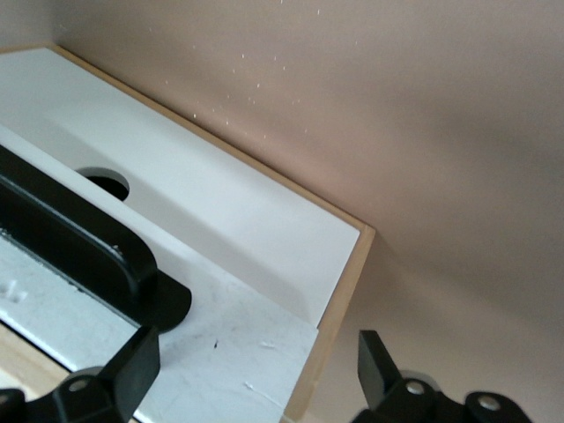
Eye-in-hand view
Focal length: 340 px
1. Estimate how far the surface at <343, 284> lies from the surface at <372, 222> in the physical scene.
70 millimetres
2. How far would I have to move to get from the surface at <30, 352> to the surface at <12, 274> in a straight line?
36 millimetres
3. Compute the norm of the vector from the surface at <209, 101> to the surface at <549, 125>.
229 millimetres
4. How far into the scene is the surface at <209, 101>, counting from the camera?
274 millimetres
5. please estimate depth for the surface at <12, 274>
155 millimetres
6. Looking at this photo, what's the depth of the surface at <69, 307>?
153 millimetres
